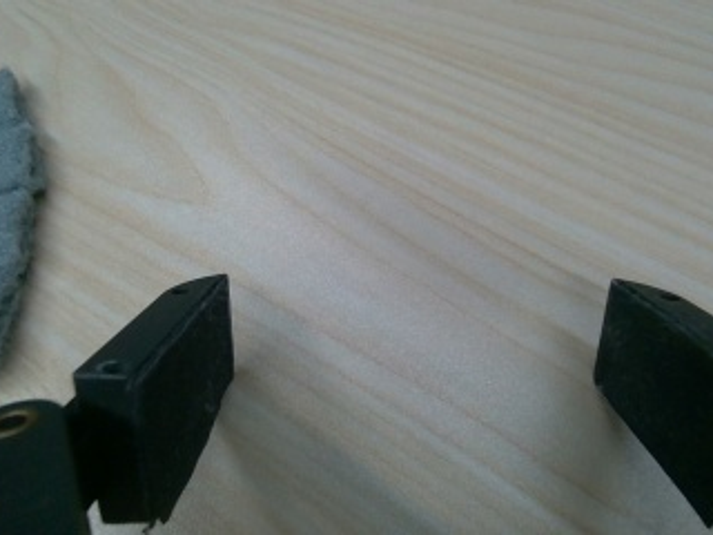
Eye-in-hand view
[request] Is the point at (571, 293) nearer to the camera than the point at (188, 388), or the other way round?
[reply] The point at (188, 388) is closer.
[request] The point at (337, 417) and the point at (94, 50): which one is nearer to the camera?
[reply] The point at (337, 417), I think.
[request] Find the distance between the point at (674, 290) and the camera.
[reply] Roughly 112 mm from the viewpoint.
